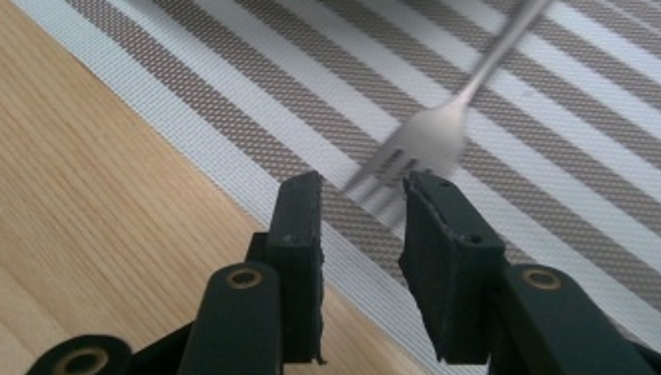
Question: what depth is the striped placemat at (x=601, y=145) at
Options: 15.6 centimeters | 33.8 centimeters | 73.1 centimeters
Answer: 15.6 centimeters

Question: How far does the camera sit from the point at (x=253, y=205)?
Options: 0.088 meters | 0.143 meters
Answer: 0.143 meters

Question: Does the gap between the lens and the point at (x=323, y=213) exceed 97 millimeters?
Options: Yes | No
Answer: Yes

